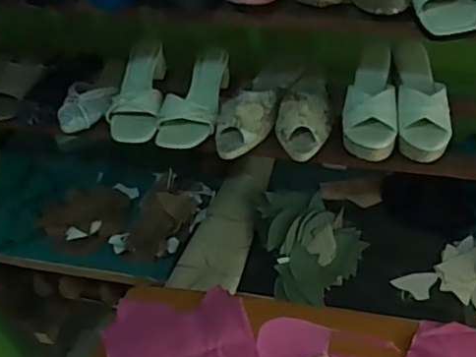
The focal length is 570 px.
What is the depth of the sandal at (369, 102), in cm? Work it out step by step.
Edge pixels: (369, 43), (369, 162)
True size ~ 19.2 cm
Size in pixels = 162 - 43 = 119 px
Depth = focal length * true size / size in pixels = 570 * 19.2 / 119 = 92.0 cm
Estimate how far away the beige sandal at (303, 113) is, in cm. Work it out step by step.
Edge pixels: (315, 74), (296, 162)
True size ~ 15.0 cm
Size in pixels = sqrt((315 - 296)**2 + (162 - 74)**2) = 90 px
Depth = focal length * true size / size in pixels = 570 * 15.0 / 90 = 95.0 cm
